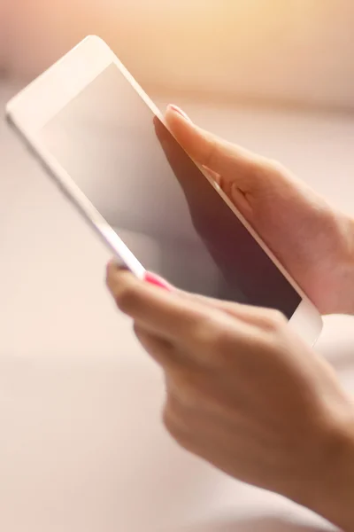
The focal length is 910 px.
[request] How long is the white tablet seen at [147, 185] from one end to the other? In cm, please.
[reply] It's 18.5 cm long.
